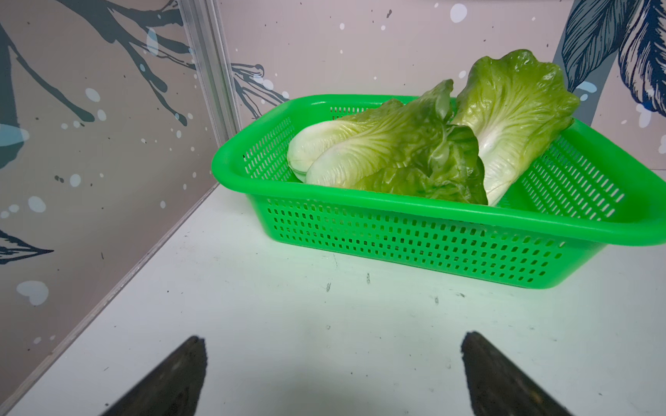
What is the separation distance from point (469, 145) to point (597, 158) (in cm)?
13.1

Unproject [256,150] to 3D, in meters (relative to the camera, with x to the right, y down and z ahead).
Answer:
(-0.093, -0.066, 0.311)

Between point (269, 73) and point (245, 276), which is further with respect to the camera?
point (269, 73)

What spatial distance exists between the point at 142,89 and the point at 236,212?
0.193 meters

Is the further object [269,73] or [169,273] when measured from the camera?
[269,73]

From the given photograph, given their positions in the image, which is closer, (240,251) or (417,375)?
(417,375)

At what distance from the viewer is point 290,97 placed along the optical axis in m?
0.478

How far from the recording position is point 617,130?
16.81 inches

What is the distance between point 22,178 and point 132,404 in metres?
0.287

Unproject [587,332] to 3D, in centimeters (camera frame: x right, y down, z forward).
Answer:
(20.1, 9.2, 21.1)

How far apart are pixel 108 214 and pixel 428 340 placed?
365 millimetres

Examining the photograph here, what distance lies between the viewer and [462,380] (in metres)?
0.188

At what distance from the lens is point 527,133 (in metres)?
0.263

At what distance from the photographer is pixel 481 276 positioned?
24.2cm

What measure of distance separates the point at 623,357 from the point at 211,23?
0.600 metres

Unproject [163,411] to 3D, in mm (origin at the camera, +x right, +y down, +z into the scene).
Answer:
(-48, 54, 75)

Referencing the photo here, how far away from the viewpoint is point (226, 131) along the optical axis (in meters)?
0.496

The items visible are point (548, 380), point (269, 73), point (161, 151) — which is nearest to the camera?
point (548, 380)

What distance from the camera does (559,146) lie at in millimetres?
295

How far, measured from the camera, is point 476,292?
0.795 feet

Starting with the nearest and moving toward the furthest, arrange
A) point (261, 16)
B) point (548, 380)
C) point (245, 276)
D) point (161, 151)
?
point (548, 380) < point (245, 276) < point (161, 151) < point (261, 16)

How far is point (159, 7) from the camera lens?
0.346m

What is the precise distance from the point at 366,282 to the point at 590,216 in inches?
8.16
